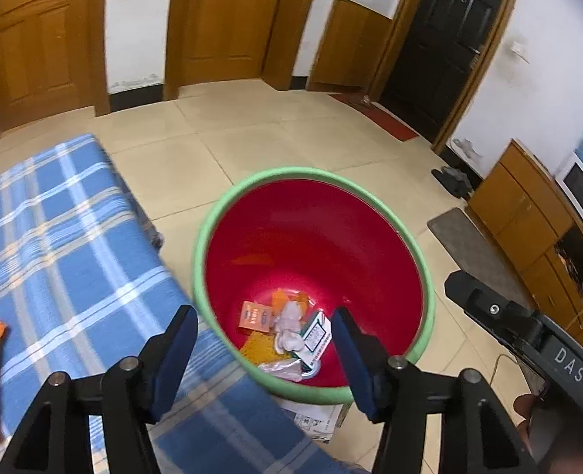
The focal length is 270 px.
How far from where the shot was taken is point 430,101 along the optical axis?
1.960 m

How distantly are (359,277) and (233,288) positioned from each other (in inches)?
7.51

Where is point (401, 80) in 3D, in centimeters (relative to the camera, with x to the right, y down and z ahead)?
(108.6, -149.3, 209.6)

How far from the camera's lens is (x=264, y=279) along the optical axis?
1.481ft

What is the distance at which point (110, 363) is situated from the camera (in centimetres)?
12.3

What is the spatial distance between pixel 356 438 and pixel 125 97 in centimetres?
189.9

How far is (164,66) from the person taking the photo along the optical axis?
1229mm

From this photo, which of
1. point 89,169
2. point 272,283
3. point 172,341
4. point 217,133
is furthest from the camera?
point 217,133

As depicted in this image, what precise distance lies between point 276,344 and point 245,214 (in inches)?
8.05

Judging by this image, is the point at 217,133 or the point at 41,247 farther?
the point at 217,133

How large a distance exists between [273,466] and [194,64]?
80.99 inches

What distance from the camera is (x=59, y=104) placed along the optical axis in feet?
3.476

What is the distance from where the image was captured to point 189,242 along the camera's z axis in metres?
0.845

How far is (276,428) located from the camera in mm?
128

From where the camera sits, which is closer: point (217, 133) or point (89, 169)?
point (89, 169)

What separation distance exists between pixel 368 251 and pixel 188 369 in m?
0.273

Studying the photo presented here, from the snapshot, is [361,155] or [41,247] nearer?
[41,247]

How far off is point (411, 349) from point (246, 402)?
148mm

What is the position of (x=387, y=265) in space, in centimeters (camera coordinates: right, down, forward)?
(12.2, 3.6, 32.2)

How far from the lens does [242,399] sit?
0.136 meters

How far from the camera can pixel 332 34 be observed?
1.649 m

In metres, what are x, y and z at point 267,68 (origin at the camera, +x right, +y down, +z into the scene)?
(-0.164, -1.367, 1.864)

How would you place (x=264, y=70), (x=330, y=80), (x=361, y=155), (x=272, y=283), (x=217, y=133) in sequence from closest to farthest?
(x=272, y=283)
(x=217, y=133)
(x=361, y=155)
(x=264, y=70)
(x=330, y=80)
